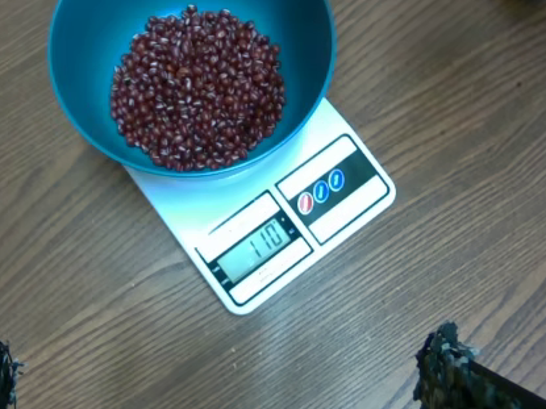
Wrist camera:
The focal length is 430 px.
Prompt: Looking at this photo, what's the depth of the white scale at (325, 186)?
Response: around 319 millimetres

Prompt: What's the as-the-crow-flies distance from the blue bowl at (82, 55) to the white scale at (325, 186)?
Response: around 189 millimetres

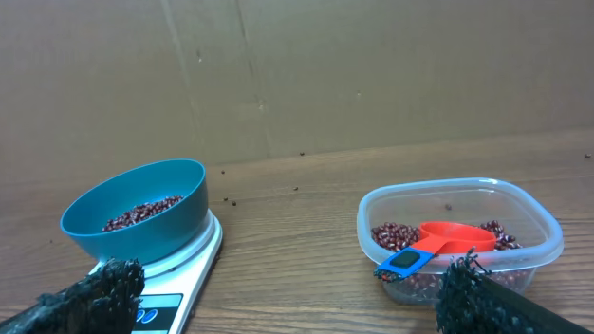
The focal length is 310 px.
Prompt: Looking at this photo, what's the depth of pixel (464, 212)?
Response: around 330 millimetres

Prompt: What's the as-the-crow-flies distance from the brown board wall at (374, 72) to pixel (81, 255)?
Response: around 562 millimetres

